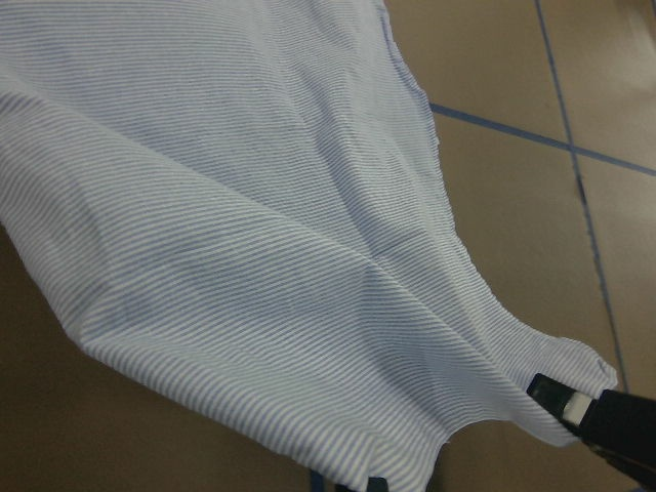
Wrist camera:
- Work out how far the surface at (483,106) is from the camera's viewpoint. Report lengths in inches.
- 20.2 inches.
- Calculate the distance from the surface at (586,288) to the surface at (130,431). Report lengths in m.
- 0.481 meters.
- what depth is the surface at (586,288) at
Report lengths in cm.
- 52.8 centimeters.
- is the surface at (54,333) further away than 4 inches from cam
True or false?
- True.
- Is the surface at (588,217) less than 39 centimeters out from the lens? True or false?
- False.
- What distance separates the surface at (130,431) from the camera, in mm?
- 255 millimeters.
